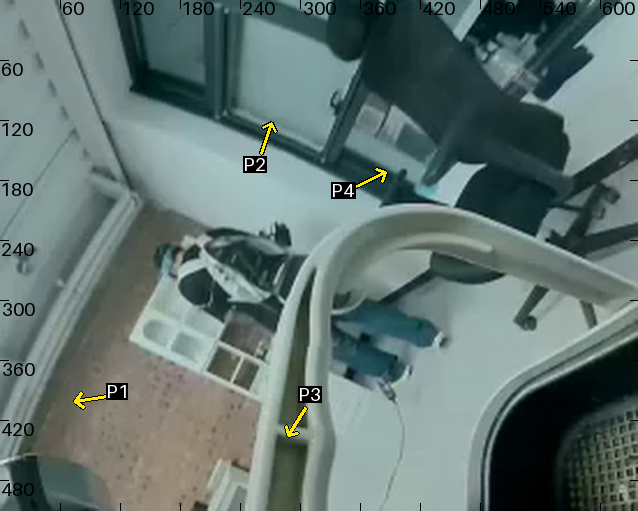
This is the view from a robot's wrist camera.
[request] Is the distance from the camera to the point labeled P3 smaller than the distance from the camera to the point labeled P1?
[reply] yes
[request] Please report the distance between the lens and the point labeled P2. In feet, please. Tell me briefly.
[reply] Maybe 7.4 ft.
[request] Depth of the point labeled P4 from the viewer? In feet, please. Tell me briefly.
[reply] Approximately 7.7 ft.
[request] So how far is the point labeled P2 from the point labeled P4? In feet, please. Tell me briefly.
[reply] Somewhere around 2.6 ft.
